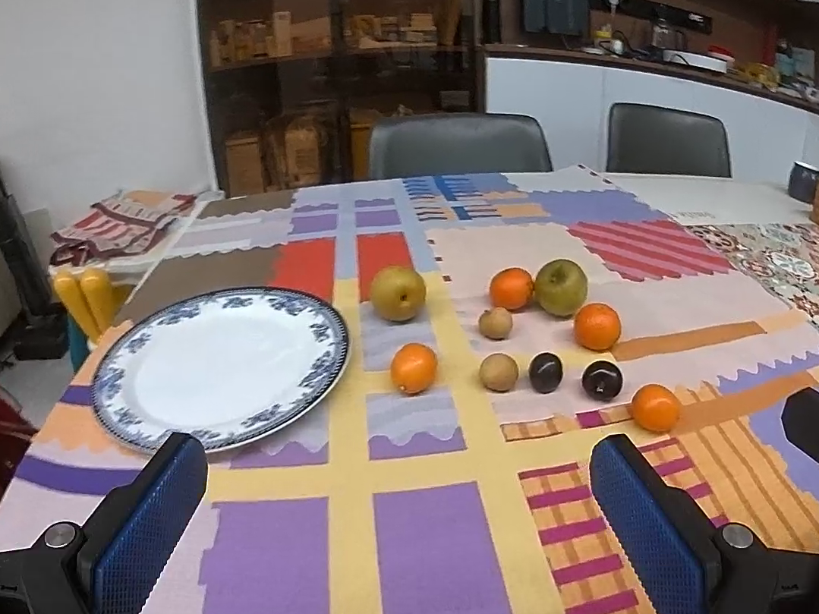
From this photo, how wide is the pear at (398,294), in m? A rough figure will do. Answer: Roughly 0.05 m.
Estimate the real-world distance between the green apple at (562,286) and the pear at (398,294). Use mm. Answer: My estimate is 141 mm.
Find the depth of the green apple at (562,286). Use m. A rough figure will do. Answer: The depth is 0.38 m.
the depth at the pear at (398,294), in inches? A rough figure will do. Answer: 15 in from the camera.
